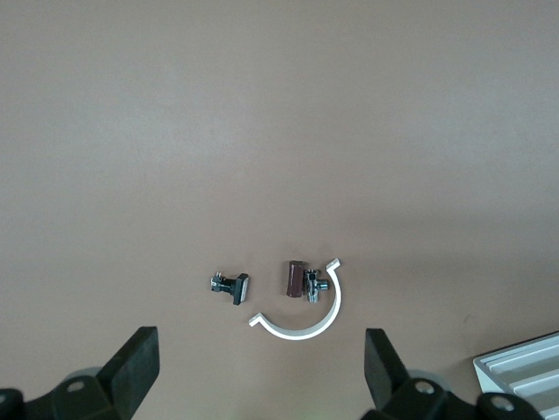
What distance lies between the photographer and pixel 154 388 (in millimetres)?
678

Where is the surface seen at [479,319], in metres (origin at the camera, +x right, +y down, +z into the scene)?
(0.375, 0.205, 0.645)

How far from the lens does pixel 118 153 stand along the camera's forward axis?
628 millimetres

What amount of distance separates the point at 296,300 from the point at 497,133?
1.520 feet

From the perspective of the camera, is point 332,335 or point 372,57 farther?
point 332,335

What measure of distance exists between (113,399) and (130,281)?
591 millimetres

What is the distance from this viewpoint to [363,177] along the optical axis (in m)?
0.621

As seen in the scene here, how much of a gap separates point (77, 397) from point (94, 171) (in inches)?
24.11

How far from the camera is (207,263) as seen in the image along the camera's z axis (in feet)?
2.120

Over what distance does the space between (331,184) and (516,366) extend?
0.473 metres

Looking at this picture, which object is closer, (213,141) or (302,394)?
(213,141)

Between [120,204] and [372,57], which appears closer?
[372,57]

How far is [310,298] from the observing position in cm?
63.0

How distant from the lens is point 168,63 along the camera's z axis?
1.992ft

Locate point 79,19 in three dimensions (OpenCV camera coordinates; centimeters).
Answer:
(-34.1, -32.4, 60.3)

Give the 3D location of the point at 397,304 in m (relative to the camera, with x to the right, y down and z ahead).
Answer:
(0.219, 0.175, 0.645)

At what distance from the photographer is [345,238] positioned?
2.079 feet

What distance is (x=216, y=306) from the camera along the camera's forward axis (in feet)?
2.150

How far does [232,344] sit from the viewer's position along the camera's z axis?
2.175ft

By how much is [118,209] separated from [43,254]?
6.71 inches

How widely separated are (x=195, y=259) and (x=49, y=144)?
0.331 m
